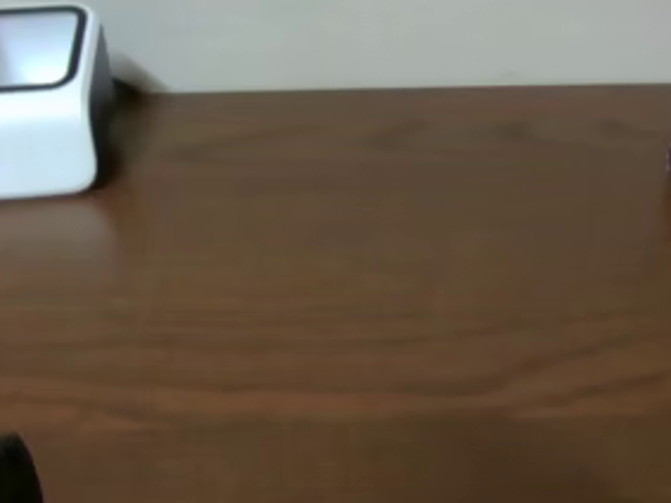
Give an estimate of the distance between pixel (209, 487) and pixel (563, 117).
A. 37.7 cm B. 17.6 cm C. 81.0 cm D. 8.2 cm
=> A. 37.7 cm
Give an estimate of the distance between pixel (243, 43) and pixel (356, 247).
A. 24.4 cm B. 14.8 cm C. 40.2 cm
=> A. 24.4 cm
Give an estimate of the distance between pixel (86, 160) and pixel (423, 497).
A. 30.1 cm B. 212.9 cm C. 110.9 cm D. 57.8 cm
=> A. 30.1 cm
